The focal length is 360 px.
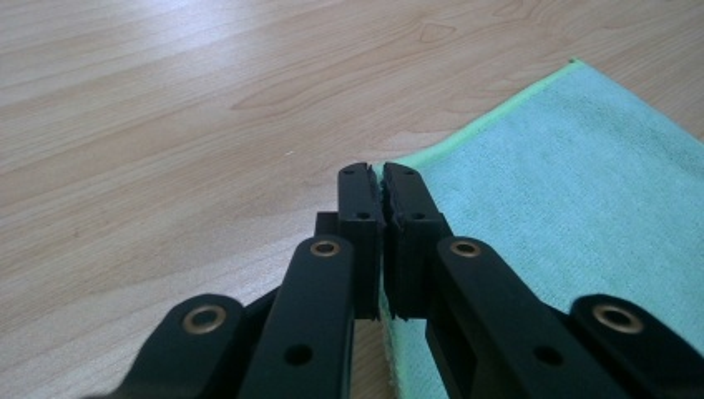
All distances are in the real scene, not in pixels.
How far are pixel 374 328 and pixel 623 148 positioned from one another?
0.186 metres

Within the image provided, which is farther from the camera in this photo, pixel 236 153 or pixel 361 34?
pixel 361 34

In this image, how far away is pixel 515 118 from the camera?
20.6cm

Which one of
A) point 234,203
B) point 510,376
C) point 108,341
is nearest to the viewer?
point 510,376

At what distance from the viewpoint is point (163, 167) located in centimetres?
15.8

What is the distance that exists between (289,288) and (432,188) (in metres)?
0.123

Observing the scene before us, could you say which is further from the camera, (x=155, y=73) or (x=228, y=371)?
(x=155, y=73)

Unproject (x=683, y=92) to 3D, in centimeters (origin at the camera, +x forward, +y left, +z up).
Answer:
(24.4, -22.8, 7.3)

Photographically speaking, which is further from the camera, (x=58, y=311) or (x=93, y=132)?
(x=93, y=132)

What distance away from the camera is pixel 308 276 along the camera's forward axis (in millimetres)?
68

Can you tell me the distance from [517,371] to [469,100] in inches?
7.25

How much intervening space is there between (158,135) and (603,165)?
233 millimetres

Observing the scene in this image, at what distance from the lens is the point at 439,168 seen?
0.181 metres

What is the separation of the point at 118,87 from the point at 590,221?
24.3 cm

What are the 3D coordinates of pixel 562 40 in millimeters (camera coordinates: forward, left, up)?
(250, -148, 111)

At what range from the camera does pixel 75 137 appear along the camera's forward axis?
0.158m

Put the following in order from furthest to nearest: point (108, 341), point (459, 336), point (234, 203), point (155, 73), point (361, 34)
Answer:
point (361, 34), point (155, 73), point (234, 203), point (108, 341), point (459, 336)

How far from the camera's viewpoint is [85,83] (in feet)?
0.562

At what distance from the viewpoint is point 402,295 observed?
8.6 cm

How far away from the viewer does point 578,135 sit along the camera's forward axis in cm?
20.8

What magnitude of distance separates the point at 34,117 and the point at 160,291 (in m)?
0.103

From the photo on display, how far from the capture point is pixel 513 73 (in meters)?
0.224

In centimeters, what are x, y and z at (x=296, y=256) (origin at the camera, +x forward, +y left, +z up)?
(7.5, 1.1, -1.2)
